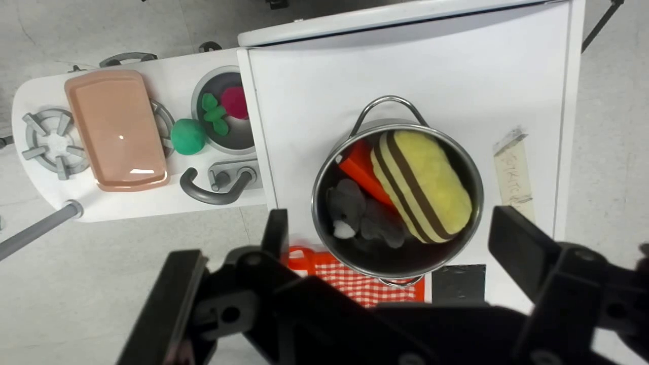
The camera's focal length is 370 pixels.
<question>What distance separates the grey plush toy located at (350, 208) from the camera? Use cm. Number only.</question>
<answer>29.3</answer>
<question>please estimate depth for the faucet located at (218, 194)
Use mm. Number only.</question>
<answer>579</answer>
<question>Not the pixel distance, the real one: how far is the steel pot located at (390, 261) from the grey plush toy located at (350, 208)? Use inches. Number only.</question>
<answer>2.1</answer>
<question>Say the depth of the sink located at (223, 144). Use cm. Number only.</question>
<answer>70.0</answer>
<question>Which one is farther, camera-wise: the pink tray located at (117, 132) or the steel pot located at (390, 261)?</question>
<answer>pink tray</answer>
